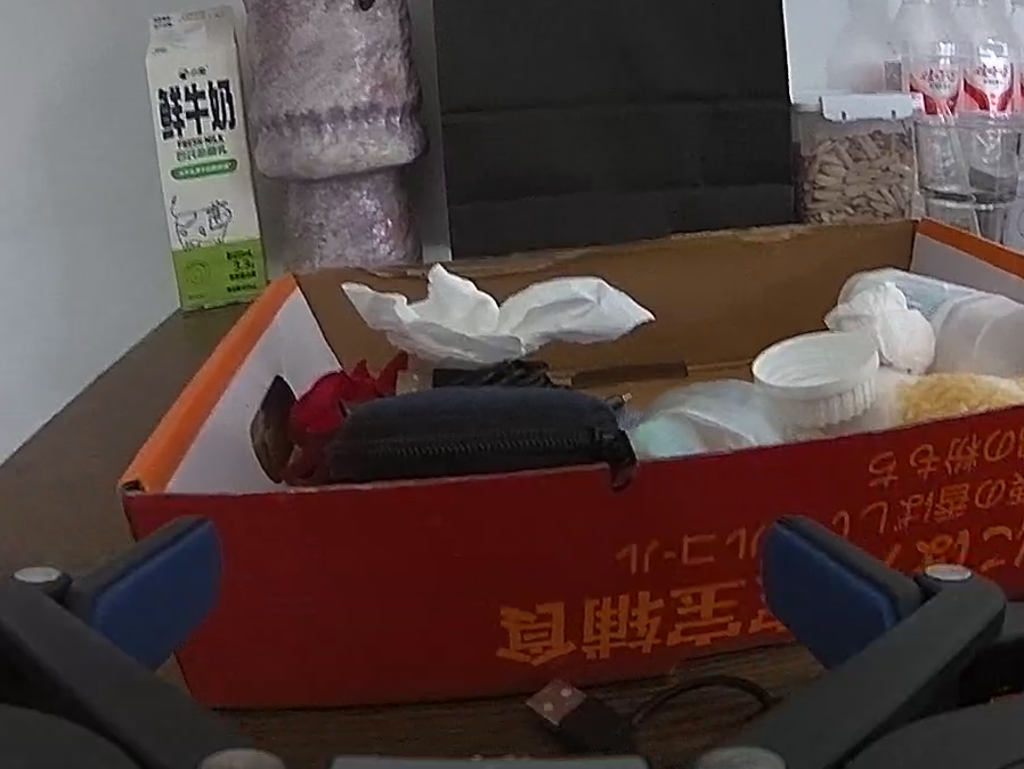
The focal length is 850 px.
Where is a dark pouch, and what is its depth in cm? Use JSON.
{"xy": [440, 432], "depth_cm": 19.2}
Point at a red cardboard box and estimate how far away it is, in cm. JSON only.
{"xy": [408, 592], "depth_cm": 19.3}
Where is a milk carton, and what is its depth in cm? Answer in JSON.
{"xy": [193, 66], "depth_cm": 59.7}
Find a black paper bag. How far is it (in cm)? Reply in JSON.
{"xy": [611, 21], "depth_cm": 57.4}
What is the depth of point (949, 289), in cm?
29.8
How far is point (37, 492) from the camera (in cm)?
35.1
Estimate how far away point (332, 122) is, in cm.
58.2
